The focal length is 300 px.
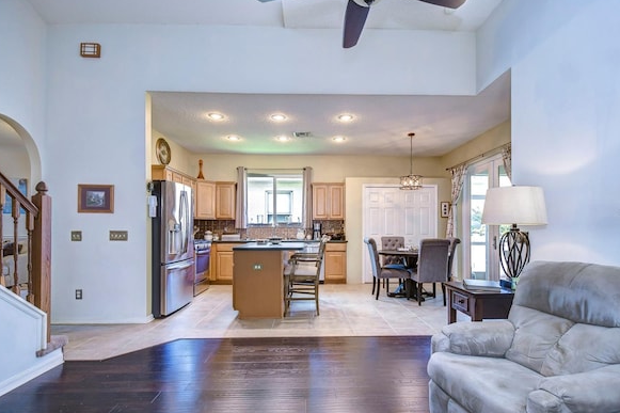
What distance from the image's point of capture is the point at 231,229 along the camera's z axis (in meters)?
6.68

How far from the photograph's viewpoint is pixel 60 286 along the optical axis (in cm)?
360

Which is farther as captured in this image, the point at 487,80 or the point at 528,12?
the point at 487,80

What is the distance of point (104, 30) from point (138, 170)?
5.64ft

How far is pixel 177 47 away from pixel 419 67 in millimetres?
2923

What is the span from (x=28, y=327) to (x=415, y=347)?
3.29 metres

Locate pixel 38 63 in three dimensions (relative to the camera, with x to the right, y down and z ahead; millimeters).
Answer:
(-3133, -1650, 3582)

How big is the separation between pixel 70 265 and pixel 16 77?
2105 millimetres

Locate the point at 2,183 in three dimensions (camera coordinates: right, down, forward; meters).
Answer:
(-2.29, -0.17, 2.29)

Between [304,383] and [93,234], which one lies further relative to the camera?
[93,234]

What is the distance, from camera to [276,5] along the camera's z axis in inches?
133

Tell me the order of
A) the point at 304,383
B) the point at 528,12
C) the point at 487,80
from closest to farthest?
the point at 304,383 → the point at 528,12 → the point at 487,80

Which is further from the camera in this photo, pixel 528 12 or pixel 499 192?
pixel 528 12

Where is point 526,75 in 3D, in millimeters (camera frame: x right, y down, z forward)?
(1996, -1207, 2777)

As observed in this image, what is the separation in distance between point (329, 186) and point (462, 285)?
4.23 metres

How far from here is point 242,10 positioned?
11.2ft

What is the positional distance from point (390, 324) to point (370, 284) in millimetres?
2511

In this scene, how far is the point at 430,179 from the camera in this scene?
6264 mm

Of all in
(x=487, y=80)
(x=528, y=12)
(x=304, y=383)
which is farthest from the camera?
(x=487, y=80)

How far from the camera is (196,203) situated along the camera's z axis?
6143 millimetres

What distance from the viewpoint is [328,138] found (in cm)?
539

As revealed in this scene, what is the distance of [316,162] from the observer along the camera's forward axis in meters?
6.70

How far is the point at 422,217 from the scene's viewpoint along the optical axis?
20.4 feet
